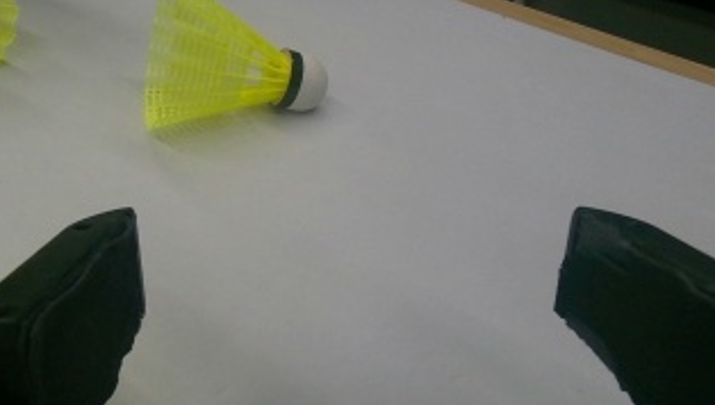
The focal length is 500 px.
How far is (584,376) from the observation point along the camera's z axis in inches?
6.32

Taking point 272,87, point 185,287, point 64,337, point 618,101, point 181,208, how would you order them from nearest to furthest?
point 64,337 → point 185,287 → point 181,208 → point 272,87 → point 618,101

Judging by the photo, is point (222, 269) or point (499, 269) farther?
point (499, 269)

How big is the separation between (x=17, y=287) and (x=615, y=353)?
9.1 centimetres

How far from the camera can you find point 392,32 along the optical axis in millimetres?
323

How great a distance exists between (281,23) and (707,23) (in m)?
1.571

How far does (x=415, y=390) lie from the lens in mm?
144

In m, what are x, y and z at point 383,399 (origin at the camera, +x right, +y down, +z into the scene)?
(0.007, 0.055, 0.140)

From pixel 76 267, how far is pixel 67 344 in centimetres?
1.1

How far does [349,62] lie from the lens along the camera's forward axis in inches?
11.18

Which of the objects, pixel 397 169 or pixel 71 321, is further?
pixel 397 169

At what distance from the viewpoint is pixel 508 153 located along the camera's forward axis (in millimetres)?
245

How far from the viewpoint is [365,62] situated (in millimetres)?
287

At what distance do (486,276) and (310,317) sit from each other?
0.068 meters

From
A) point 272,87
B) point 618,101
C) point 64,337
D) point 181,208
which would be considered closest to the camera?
point 64,337

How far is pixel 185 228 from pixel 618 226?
134 millimetres

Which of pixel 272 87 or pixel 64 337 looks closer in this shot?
pixel 64 337

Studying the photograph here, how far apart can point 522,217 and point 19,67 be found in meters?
0.242

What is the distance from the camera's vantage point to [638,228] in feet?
0.286

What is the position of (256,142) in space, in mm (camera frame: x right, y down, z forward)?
(-45, -27, 215)

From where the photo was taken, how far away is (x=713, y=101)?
1.089 feet

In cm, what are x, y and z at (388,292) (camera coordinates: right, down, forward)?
(1.0, 3.0, 16.9)

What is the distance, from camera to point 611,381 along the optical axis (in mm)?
162
